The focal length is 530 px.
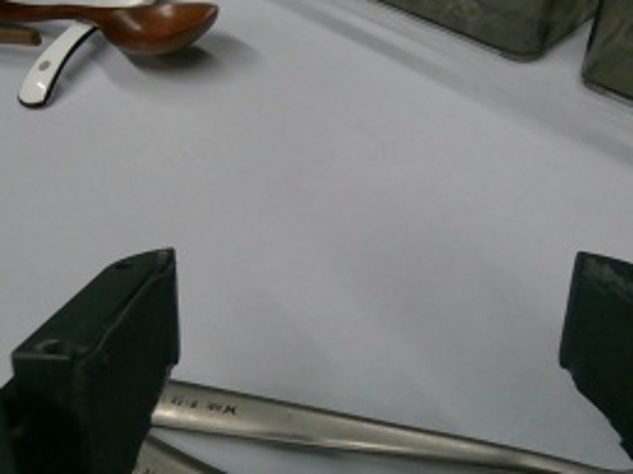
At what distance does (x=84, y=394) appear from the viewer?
0.062 meters

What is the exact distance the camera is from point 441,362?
141 mm

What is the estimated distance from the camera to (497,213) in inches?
6.77

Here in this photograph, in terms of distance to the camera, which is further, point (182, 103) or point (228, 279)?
point (182, 103)

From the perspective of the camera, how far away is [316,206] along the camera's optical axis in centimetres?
18.4

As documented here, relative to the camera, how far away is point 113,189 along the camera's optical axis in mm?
205

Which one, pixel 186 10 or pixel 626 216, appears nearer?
pixel 626 216

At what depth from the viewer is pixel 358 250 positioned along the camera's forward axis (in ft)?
0.557

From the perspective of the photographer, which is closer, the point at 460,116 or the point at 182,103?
the point at 460,116

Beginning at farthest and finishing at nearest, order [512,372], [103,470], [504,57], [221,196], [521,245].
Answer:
[504,57]
[221,196]
[521,245]
[512,372]
[103,470]

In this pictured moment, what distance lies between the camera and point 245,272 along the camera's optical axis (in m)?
0.170

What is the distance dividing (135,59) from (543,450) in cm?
24.5

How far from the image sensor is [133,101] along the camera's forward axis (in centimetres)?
24.2

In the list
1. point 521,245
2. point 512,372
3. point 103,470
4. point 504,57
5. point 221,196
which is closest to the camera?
point 103,470

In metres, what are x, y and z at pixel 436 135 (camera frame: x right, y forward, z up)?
(0.045, 0.199, 0.038)

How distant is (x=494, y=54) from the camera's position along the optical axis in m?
0.228

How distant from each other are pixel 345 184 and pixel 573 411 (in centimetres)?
10.1

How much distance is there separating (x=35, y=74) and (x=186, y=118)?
0.084 m

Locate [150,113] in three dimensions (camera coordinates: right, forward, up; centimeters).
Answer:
(-7.3, 23.4, 5.4)

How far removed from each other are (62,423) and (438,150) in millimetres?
161

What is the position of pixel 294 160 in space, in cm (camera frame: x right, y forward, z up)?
(-0.8, 20.1, 2.9)

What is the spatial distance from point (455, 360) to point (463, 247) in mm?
39

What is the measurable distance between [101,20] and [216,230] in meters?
0.144
